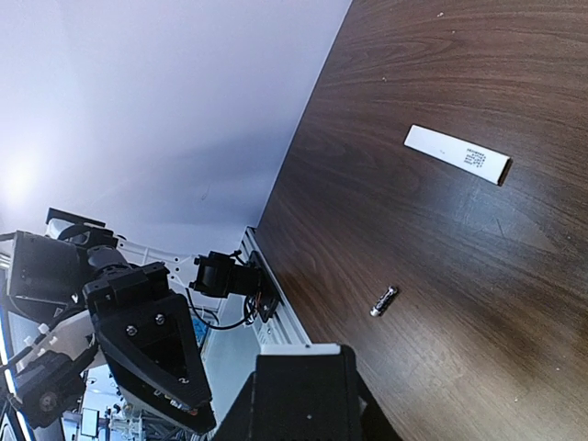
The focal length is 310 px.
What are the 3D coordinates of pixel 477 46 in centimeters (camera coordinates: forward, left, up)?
(29.2, -21.4, 20.7)

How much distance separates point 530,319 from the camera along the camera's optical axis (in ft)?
0.62

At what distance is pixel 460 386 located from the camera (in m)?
0.22

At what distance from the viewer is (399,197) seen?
366 millimetres

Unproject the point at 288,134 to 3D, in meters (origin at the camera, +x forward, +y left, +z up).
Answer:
(0.777, 0.025, 0.214)

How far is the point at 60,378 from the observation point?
5.42 inches

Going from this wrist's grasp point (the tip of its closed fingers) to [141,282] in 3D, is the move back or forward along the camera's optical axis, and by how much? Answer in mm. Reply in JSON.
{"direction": "forward", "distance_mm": 91}

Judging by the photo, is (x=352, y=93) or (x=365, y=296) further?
(x=352, y=93)

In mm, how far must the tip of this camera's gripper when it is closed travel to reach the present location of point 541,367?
206

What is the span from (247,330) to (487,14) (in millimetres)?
716

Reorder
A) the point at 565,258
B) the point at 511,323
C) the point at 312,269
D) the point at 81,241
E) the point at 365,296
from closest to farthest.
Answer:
the point at 565,258 < the point at 511,323 < the point at 81,241 < the point at 365,296 < the point at 312,269

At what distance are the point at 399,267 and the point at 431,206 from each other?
0.08 m

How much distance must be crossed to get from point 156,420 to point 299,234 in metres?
3.55

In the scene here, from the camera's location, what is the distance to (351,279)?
1.333ft

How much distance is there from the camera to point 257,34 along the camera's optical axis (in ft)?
2.16

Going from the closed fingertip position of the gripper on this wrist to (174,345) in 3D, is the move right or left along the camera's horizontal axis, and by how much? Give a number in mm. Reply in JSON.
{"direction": "left", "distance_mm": 89}

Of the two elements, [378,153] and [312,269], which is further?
[312,269]

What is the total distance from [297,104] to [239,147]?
18.2cm

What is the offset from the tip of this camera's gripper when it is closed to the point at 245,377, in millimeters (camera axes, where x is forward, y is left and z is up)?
(513, 115, -286)

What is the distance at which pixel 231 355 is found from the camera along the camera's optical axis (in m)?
0.71

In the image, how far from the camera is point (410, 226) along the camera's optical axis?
13.33 inches

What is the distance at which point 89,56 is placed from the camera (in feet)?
1.77

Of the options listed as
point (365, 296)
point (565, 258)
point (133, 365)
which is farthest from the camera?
point (365, 296)

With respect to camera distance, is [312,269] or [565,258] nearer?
[565,258]

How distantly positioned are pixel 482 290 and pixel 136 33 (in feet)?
2.61

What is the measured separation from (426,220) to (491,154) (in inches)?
3.98

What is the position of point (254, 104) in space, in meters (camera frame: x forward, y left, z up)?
(0.720, 0.108, 0.278)
